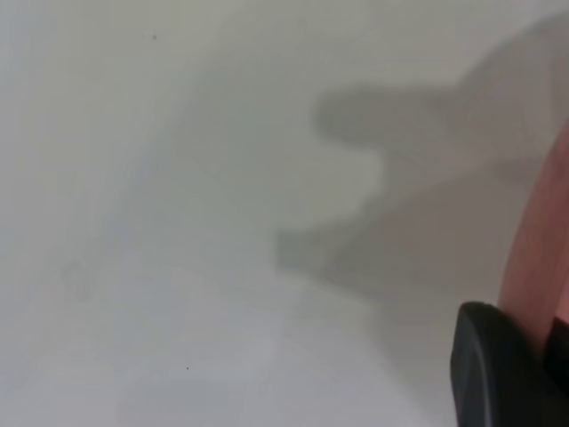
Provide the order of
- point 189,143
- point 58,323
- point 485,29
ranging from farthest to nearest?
1. point 58,323
2. point 189,143
3. point 485,29

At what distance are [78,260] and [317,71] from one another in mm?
187

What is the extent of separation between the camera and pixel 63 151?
33.3 cm

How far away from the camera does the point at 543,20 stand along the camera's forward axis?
27.2cm

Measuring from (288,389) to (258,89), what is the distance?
7.06 inches

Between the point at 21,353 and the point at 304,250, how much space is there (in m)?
0.204

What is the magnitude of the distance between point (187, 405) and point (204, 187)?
0.460ft

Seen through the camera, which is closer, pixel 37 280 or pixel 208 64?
pixel 208 64

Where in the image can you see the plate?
(537, 258)

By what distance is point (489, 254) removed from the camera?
0.298 meters

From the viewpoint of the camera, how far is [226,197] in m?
0.319

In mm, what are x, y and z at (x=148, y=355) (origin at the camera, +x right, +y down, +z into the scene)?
(-89, 86, 346)

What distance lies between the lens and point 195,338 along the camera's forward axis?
1.110ft

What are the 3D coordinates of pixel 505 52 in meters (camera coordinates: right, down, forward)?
(0.109, -0.085, 0.278)

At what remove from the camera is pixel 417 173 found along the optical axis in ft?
0.974

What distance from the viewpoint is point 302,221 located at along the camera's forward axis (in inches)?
12.33

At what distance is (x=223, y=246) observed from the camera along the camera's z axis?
1.065 feet

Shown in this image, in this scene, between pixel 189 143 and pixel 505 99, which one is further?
pixel 189 143
